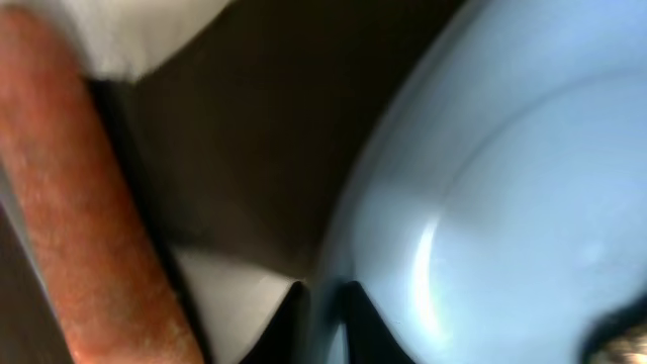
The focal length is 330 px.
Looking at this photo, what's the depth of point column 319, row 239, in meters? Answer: 0.098 m
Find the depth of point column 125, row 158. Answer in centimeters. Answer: 8.5 cm
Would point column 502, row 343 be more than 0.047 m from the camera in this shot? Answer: yes
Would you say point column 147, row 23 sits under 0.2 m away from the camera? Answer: yes
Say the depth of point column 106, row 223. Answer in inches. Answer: 3.0 in
